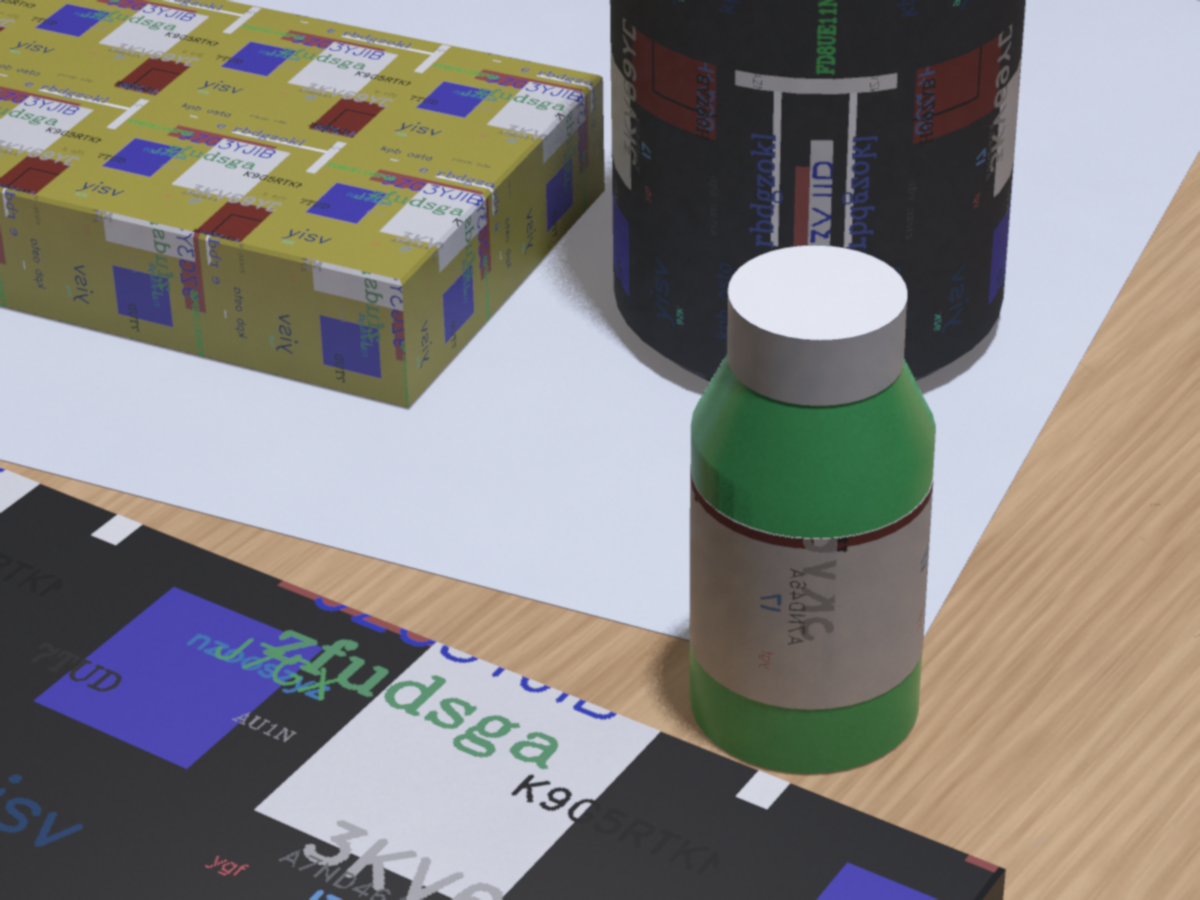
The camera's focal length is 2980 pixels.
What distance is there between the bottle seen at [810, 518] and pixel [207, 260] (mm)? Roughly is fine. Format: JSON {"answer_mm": 184}
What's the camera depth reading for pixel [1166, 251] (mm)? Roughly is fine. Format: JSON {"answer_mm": 680}
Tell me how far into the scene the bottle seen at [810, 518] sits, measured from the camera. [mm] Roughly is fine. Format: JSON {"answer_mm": 501}
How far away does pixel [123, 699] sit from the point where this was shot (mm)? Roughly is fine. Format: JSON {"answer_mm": 471}
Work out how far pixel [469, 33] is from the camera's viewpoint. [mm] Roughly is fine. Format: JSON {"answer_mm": 774}
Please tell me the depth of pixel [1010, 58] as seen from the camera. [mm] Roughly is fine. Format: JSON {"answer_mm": 605}
